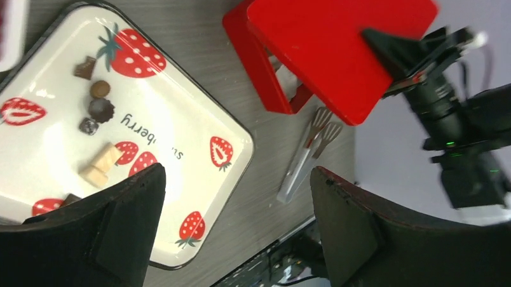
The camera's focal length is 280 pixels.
Query: If this photo were mirrored left-to-right, would the red lid located at 309,17 appear on the left or right of the chocolate located at 100,107?
Result: left
Query: After a quarter turn clockwise of the image, which of the chocolate located at 100,107 or the red lid located at 309,17 lies closer to the left edge?
Result: the chocolate
Query: Is the red lid located at 309,17 inside a full-height crop that spans from the image's left edge to the gripper?
Result: no
Query: Does the chocolate located at 100,107 fall inside the left half of the frame?
Result: yes
